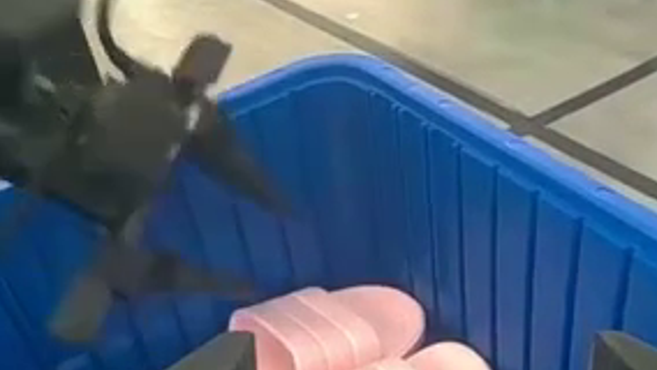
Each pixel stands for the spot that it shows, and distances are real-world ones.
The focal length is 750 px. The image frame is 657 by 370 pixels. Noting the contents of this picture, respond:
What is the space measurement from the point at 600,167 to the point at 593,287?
1809mm

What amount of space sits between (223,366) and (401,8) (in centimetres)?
319.1

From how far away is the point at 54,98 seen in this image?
14.86 inches

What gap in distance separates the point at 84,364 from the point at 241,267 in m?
0.133

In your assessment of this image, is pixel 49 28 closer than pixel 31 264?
Yes

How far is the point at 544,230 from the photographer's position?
0.406 m

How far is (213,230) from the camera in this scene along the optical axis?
0.546 m

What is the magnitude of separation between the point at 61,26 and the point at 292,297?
11.91 inches

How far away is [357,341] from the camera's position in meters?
0.531

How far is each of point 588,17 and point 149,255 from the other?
278.0cm

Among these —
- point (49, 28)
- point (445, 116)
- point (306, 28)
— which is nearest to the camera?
point (49, 28)

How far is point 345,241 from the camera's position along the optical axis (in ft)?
1.953

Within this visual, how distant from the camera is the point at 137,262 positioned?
39.5cm

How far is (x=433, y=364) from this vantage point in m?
0.518

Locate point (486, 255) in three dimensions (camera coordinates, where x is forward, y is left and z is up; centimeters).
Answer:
(46.7, -10.1, -4.5)

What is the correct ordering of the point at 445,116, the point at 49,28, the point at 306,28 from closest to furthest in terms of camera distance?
the point at 49,28, the point at 445,116, the point at 306,28

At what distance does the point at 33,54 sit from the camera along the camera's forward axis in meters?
0.342

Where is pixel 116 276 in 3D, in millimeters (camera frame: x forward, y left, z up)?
(383, 107, -47)

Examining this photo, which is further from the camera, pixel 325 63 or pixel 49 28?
pixel 325 63

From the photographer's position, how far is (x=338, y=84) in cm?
53.9

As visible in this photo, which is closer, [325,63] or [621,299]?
[621,299]

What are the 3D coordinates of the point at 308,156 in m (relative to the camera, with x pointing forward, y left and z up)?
(0.556, 0.014, 0.020)

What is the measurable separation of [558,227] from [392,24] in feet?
9.014
